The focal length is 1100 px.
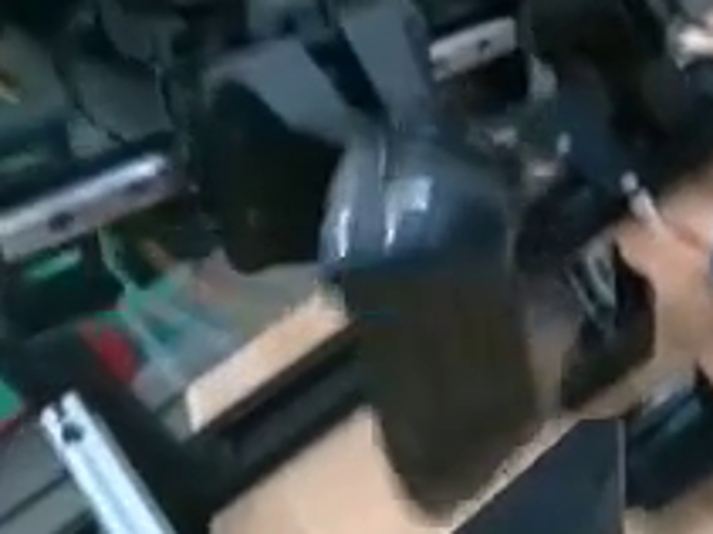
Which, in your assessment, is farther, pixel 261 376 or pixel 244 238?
pixel 261 376

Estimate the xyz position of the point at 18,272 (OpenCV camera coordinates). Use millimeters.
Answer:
(-74, 1, 276)

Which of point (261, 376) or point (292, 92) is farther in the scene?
point (261, 376)

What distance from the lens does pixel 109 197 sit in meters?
0.283

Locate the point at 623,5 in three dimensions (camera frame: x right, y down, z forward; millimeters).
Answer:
(151, -150, 610)

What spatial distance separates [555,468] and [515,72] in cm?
28.2

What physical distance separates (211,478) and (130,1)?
389mm

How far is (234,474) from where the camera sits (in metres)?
0.657

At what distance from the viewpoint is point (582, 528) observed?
3.04 inches

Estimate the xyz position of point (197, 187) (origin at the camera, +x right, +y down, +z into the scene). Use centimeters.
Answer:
(-3.7, -2.0, 29.1)

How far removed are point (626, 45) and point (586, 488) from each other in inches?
22.91

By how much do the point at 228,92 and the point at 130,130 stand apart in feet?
0.105

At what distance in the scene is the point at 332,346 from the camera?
0.703m

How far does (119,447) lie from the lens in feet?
2.077

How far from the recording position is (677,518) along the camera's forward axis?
1.405ft

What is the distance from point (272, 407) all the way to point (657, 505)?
311mm

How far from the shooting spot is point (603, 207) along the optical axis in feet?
2.104

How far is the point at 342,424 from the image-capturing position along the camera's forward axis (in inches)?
26.01

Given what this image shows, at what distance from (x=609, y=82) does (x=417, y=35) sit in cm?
37.7

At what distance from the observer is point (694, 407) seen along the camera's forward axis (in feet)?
1.481
